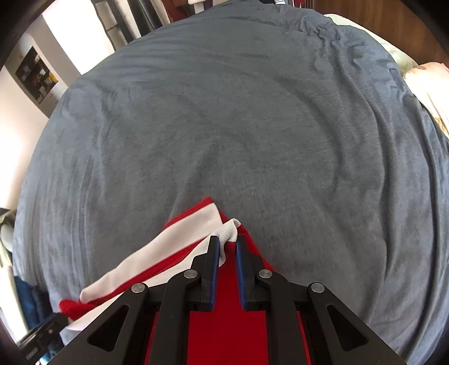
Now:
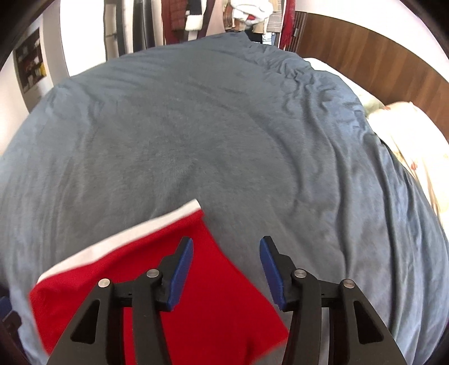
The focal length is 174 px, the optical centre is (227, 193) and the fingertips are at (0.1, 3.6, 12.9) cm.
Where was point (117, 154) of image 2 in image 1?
[134, 144]
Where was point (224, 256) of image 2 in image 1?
[256, 249]
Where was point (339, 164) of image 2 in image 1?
[382, 132]
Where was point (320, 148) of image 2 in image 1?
[359, 113]
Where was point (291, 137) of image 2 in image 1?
[324, 100]
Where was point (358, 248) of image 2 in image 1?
[402, 237]
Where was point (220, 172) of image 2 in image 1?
[247, 149]
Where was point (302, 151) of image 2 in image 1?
[339, 117]
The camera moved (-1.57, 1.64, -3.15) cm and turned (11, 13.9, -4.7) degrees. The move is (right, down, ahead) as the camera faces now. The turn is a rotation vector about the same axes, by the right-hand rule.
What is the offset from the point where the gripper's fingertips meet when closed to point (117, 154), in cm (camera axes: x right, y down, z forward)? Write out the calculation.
Match in image 1: (134, 144)
Lens distortion: too large to triangulate
Estimated depth ≈ 24.5 cm
Right of the camera ≈ -18.4 cm
Down from the camera ≈ -6.5 cm
From the fingertips = (right, down, depth) − fingertips = (-18.4, -6.5, 24.5) − (0.1, 3.6, 12.9) = (-18.5, -10.1, 11.6) cm
Between the fingers? no
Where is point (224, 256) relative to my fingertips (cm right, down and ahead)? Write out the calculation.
Match in image 1: (256, 249)
Lens distortion: small
With the camera's turn undone = (256, 249) rotated by (-11, -13.9, 4.7) degrees = (208, 289)
Disparity in y = 289 − 256 = 33 px
Pixels from centre = 289 − 193 = 96 px
Depth = (focal length × move down − pixels from centre × move ahead) ÷ disparity = (174 × 1.64 − 96 × (-3.15)) ÷ 33 = (285.36 − (-302.4)) ÷ 33 = 587.76 ÷ 33 = 17.8 cm
Right of the camera ≈ -0.3 cm
Down from the camera ≈ 6.8 cm
From the fingertips = (right, down, depth) − fingertips = (-0.3, 6.8, 17.8) − (0.1, 3.6, 12.9) = (-0.4, 3.2, 4.9) cm
Between the fingers? no
